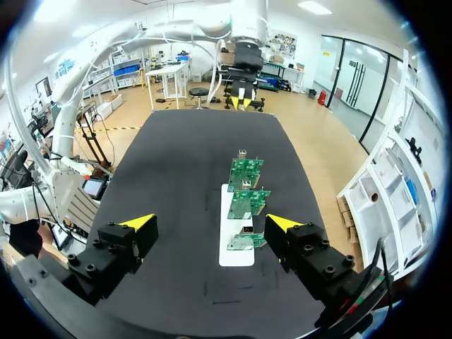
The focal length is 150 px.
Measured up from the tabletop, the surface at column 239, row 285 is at 0.00 m.
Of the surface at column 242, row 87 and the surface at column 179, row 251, the surface at column 242, row 87 is higher.
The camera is 0.35 m above the tabletop.
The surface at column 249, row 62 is 0.31 m above the tabletop.
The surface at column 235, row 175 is 0.09 m above the tabletop.
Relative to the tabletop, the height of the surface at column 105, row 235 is 0.28 m.
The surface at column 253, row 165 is 0.13 m above the tabletop.
